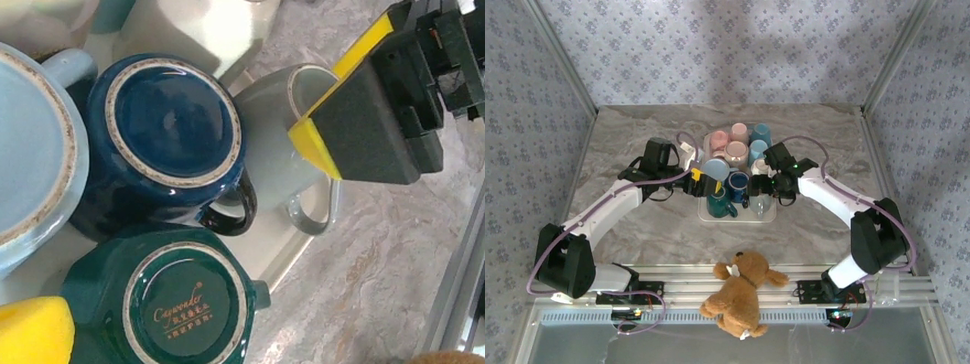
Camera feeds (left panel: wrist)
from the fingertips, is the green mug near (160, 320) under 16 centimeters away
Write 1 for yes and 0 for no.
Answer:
1
